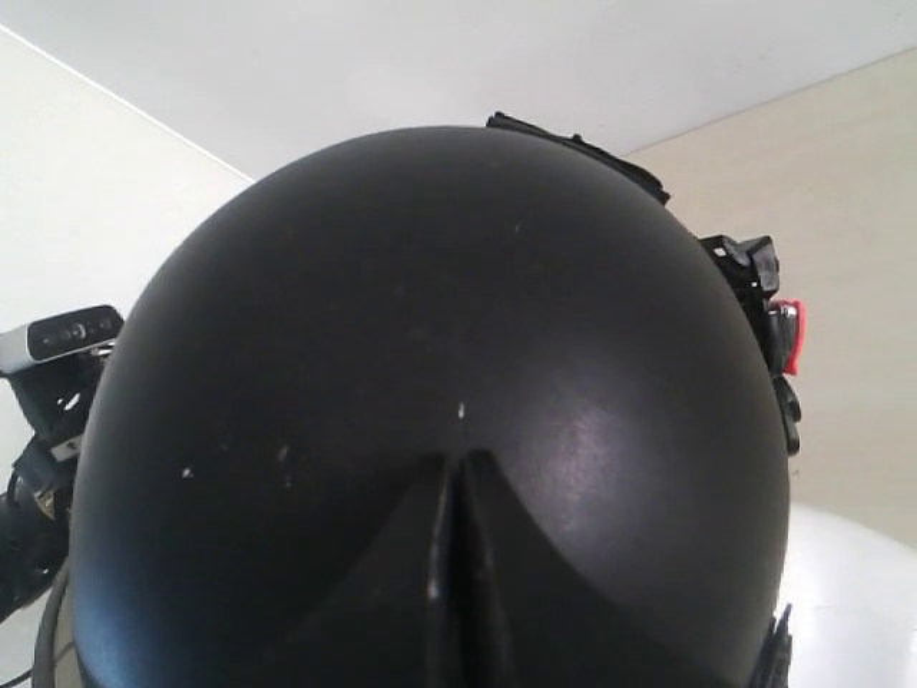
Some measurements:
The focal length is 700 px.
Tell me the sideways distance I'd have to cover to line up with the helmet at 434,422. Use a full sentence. To line the gripper up with the helmet at 434,422, it needs to move 0.3 cm left.
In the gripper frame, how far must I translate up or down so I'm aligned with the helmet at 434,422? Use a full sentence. From the hand camera's perspective, the helmet at 434,422 is offset from the gripper centerline by 1.8 cm up.
